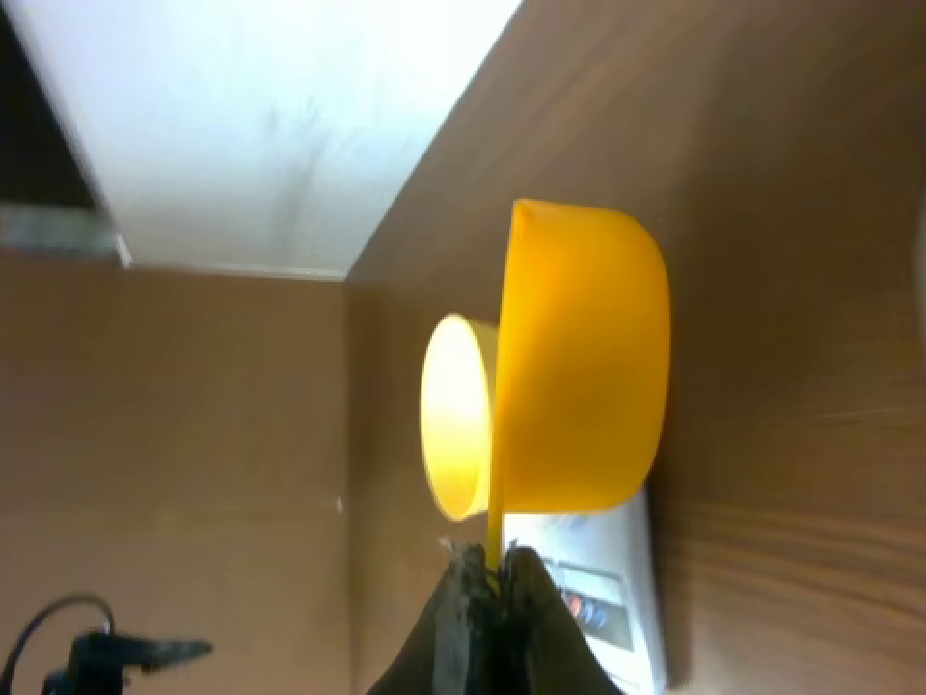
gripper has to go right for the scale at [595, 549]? Yes
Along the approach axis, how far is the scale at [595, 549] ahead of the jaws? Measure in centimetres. 19.1 centimetres or so.
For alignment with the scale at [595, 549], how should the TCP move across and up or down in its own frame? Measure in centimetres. Move the gripper 4.7 centimetres right and 17.0 centimetres down.
